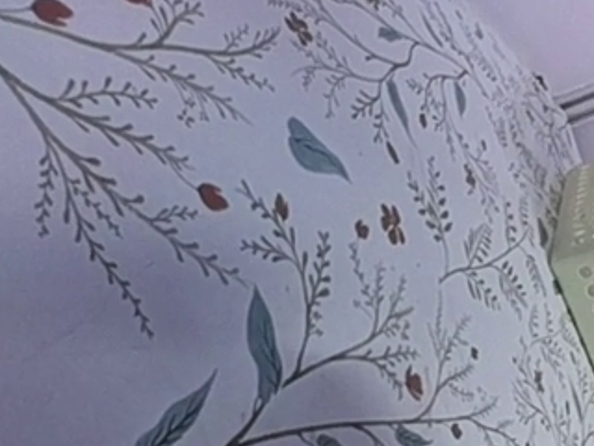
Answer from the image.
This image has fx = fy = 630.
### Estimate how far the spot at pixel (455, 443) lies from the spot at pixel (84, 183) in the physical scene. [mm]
160 mm

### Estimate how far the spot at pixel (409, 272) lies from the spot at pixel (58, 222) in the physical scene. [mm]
143 mm

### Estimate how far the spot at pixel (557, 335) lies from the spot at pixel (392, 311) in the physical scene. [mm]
200 mm

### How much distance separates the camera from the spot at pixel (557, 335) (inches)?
14.2 in

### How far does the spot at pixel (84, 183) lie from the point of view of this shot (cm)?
13.0 cm

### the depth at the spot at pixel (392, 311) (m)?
0.213 m

